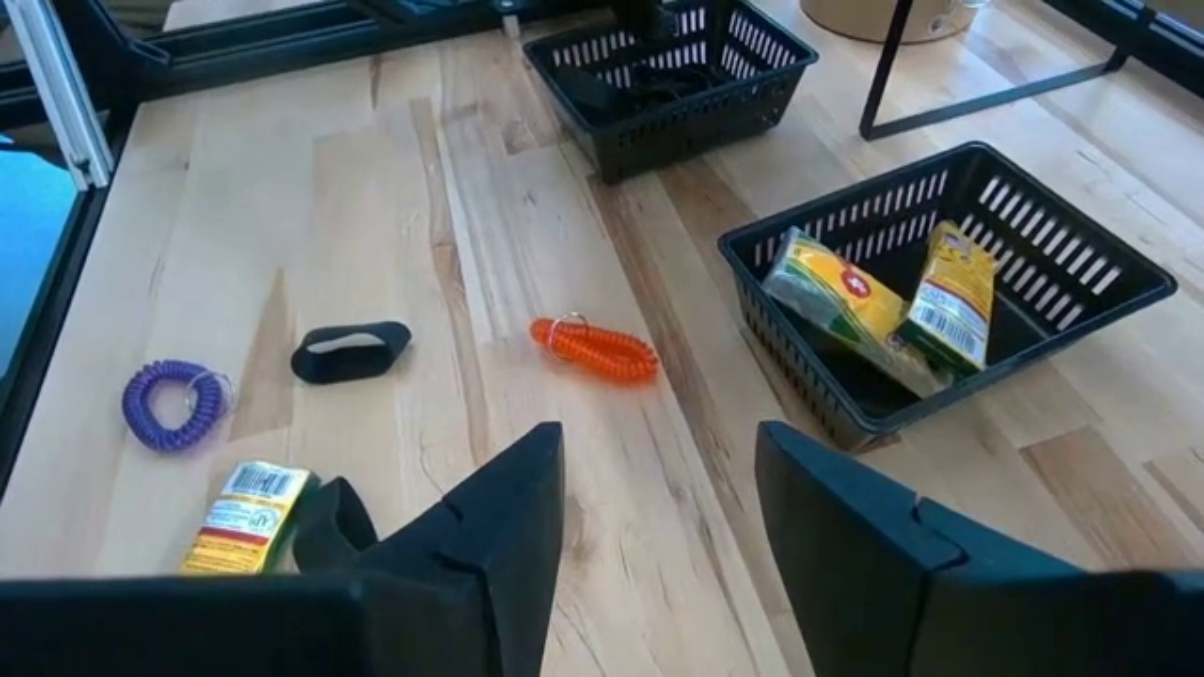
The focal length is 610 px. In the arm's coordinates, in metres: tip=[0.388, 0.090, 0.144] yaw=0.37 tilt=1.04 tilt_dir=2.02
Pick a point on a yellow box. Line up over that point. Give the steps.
Yellow box: pixel (247, 512)
Going straight down, the gripper lands at: (695, 642)
Offset right in the image: about -0.182 m
Offset up in the image: about 0.047 m
Image right, in the arm's axes = (cos(yaw), sin(yaw)) = (cos(0.37), sin(0.37)) = (0.932, 0.362)
Image up, in the arm's axes = (-sin(yaw), cos(yaw)) = (-0.362, 0.932)
Move = offset right * image right + offset up * image up = -0.182 * (0.932, 0.362) + 0.047 * (-0.362, 0.932) = (-0.187, -0.022) m
Goal = tip + move = (0.388, 0.090) + (-0.187, -0.022) = (0.201, 0.068) m
Length of the move = sqrt((-0.187)^2 + (-0.022)^2) = 0.188 m
Lined up already (within 0.02 m)? 0.188 >= 0.02, so no
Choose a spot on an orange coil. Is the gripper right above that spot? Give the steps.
Orange coil: pixel (593, 348)
Going straight down, the gripper lands at: (695, 642)
Offset right in the image: about -0.040 m
Offset up in the image: about 0.130 m
Image right, in the arm's axes = (cos(yaw), sin(yaw)) = (cos(0.37), sin(0.37)) = (0.932, 0.362)
Image up, in the arm's axes = (-sin(yaw), cos(yaw)) = (-0.362, 0.932)
Move = offset right * image right + offset up * image up = -0.040 * (0.932, 0.362) + 0.130 * (-0.362, 0.932) = (-0.084, 0.107) m
Goal = tip + move = (0.388, 0.090) + (-0.084, 0.107) = (0.304, 0.197) m
Length of the move = sqrt((-0.084)^2 + 0.107^2) = 0.136 m
Lined up (within 0.02 m)? 0.136 >= 0.02, so no
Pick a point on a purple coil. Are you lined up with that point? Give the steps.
Purple coil: pixel (174, 399)
Going straight down, the gripper lands at: (695, 642)
Offset right in the image: about -0.255 m
Offset up in the image: about 0.114 m
Image right, in the arm's axes = (cos(yaw), sin(yaw)) = (cos(0.37), sin(0.37)) = (0.932, 0.362)
Image up, in the arm's axes = (-sin(yaw), cos(yaw)) = (-0.362, 0.932)
Move = offset right * image right + offset up * image up = -0.255 * (0.932, 0.362) + 0.114 * (-0.362, 0.932) = (-0.279, 0.014) m
Goal = tip + move = (0.388, 0.090) + (-0.279, 0.014) = (0.109, 0.104) m
Length of the move = sqrt((-0.279)^2 + 0.014^2) = 0.279 m
Lined up (within 0.02 m)? 0.279 >= 0.02, so no
